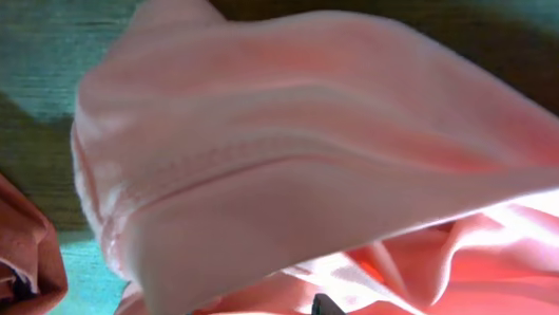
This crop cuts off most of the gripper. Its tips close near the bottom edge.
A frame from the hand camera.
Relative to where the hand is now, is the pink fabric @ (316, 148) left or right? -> Right, as far as I can tell.
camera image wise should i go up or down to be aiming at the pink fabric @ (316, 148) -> Up.
